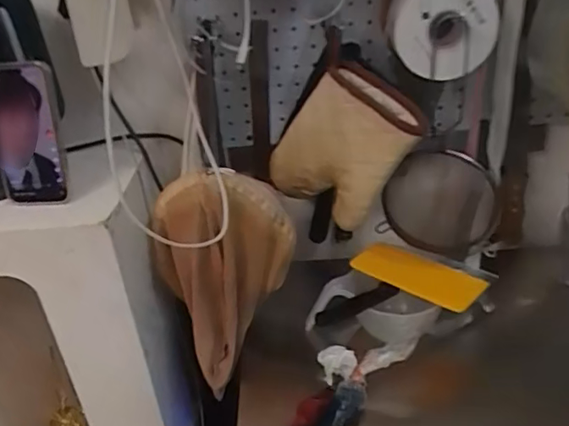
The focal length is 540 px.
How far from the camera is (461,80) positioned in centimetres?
64.4

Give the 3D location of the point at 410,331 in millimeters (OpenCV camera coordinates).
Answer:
(157, 149, 687)

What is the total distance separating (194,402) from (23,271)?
362 millimetres

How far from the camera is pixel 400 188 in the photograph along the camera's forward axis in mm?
770

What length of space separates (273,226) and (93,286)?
0.23 m

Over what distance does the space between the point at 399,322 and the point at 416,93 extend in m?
0.30

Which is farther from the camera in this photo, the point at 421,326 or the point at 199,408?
the point at 199,408

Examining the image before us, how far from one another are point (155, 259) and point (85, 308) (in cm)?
11.0

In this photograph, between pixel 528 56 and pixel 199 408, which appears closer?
pixel 528 56

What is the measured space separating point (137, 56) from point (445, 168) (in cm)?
44.0

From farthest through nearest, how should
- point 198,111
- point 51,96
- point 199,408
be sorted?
point 199,408 → point 198,111 → point 51,96

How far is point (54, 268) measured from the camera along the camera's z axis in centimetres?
63.5

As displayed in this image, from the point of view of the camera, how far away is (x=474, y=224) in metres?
0.74

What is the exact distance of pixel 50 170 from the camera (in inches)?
24.69

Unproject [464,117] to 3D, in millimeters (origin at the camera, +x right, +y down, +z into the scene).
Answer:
(244, -130, 750)

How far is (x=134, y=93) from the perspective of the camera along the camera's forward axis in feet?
2.62

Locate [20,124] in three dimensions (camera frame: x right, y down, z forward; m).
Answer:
(-0.305, -0.102, 0.612)

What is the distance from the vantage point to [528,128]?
848mm

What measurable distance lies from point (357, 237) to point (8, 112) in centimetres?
54.4

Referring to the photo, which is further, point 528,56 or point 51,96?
point 528,56

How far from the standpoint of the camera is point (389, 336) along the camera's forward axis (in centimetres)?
70.1

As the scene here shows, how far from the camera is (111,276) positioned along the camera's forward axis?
25.24 inches

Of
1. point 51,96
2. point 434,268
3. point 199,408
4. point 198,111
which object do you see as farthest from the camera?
point 199,408
